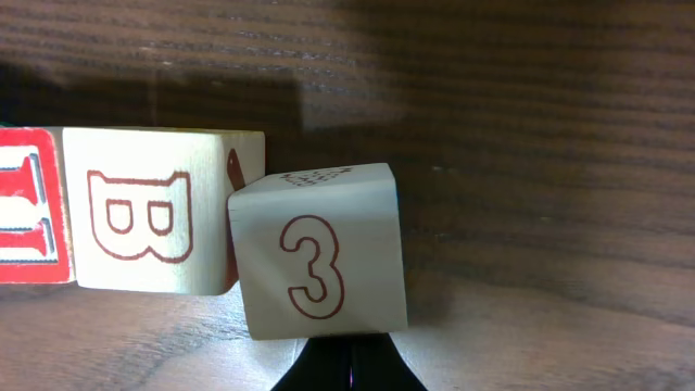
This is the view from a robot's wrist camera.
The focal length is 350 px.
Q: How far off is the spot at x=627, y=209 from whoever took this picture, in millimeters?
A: 87
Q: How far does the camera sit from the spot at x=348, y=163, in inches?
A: 3.5
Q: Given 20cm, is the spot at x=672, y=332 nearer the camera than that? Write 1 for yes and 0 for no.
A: 1
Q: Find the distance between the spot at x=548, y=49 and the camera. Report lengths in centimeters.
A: 8.2
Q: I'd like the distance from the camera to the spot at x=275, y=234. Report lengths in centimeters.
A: 6.4
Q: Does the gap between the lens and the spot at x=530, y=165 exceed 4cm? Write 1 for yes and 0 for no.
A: 1
